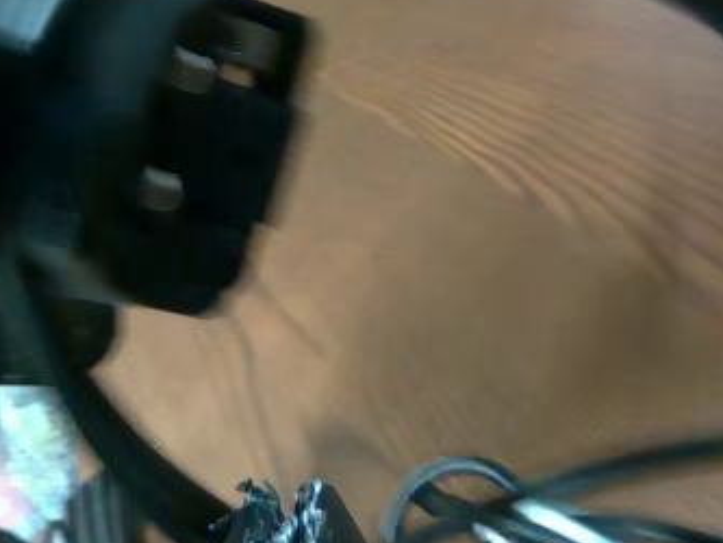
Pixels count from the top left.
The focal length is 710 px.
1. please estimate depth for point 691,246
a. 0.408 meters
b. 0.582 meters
a
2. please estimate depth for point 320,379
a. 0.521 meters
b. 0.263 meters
a
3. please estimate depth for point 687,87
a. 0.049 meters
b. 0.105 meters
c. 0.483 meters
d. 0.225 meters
c
